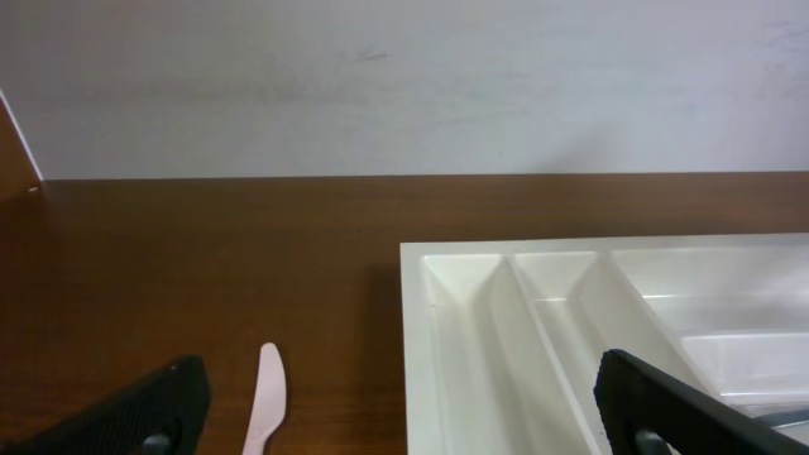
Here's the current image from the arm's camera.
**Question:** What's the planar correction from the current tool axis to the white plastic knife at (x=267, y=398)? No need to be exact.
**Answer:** 10cm to the left, 16cm down

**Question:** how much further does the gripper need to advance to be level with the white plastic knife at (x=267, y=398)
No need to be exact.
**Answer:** ~13cm

